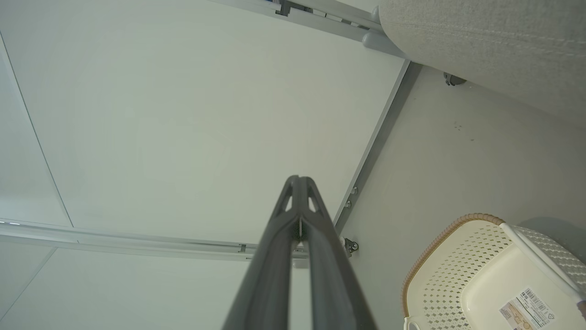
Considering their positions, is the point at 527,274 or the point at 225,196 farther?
the point at 225,196

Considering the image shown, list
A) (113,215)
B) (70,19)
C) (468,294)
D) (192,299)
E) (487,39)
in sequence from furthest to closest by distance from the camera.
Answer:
(113,215), (192,299), (70,19), (468,294), (487,39)

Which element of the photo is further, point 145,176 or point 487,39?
point 145,176

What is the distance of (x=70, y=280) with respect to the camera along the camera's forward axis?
0.775m

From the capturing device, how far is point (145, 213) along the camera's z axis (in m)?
0.948

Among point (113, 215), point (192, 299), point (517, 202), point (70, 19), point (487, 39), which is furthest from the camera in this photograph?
point (113, 215)

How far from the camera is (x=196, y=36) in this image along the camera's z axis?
62.7cm

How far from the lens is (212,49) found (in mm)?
647

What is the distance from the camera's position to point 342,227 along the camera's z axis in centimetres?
112.0

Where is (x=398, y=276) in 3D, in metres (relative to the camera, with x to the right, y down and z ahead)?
(0.339, 0.357, 0.707)

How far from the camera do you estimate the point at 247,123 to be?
77.3 centimetres

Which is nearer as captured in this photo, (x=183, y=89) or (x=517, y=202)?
(x=517, y=202)

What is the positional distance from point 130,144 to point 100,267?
50.0 centimetres

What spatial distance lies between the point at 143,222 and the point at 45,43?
0.706 metres

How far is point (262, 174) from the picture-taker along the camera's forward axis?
89.1cm

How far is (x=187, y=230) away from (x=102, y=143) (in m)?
0.490

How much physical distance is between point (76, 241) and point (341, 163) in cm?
115.6

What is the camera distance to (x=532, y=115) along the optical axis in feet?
1.336

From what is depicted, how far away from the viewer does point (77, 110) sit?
2.288 ft

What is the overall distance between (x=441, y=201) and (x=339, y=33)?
1.801ft

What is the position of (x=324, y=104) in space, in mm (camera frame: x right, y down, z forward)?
(111, -201, 760)

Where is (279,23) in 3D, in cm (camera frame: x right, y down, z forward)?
(-3.2, -39.7, 62.5)

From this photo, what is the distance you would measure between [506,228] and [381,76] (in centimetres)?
56.9
